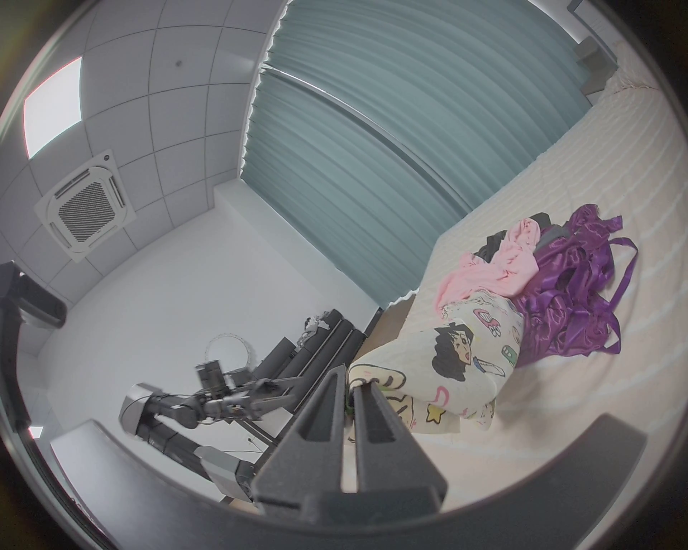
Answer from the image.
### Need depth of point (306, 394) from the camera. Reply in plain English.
Point (306, 394) lies at roughly 1.61 m from the camera.

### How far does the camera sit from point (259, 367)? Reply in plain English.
The depth at point (259, 367) is 1.56 m.

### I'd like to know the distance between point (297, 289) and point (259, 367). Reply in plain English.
As the crow flies, point (297, 289) to point (259, 367) is 1.10 m.

